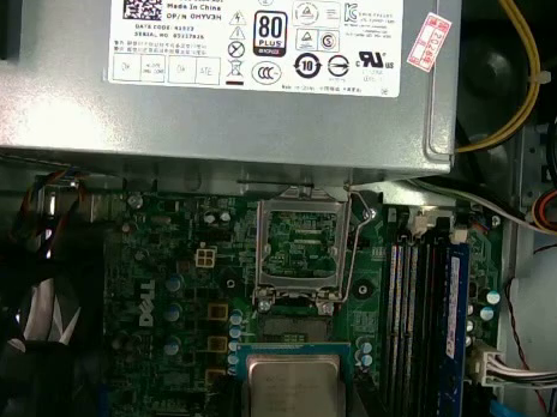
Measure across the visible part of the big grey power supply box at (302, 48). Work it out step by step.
Physical size ≈ 11.7 cm
Edges: (19, 48), (457, 48)
Size in pixels = 457 - 19 = 438 px
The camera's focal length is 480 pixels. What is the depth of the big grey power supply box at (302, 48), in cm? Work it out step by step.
Depth = focal length · physical size / size in pixels = 480 · 11.7 / 438 = 12.8 cm
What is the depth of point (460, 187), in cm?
27.1
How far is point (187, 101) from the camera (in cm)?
12.6
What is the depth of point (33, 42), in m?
0.12
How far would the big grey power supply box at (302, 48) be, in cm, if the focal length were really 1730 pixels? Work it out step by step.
Depth = focal length · physical size / size in pixels = 1730 · 11.7 / 438 = 46.2 cm
